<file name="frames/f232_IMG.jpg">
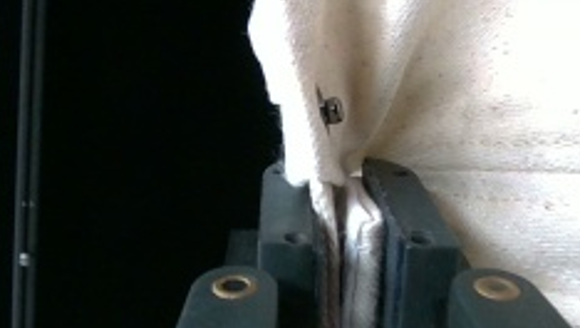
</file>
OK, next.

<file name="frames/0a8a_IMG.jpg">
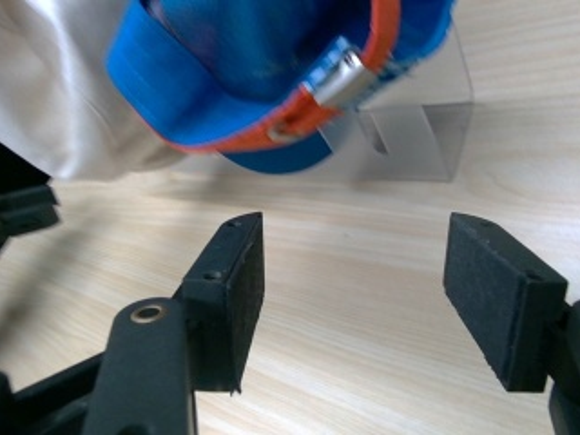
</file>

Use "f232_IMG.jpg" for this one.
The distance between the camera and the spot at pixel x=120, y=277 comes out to 1.21 metres.
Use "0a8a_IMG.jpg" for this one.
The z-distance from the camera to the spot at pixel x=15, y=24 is 0.21 metres.
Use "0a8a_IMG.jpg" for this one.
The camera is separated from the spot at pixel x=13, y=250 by 0.54 metres.
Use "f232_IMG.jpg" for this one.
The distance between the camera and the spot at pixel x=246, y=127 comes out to 1.30 metres.
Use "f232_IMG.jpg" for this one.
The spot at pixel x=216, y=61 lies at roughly 1.25 metres from the camera.
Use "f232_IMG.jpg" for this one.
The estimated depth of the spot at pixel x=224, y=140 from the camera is 1.28 metres.
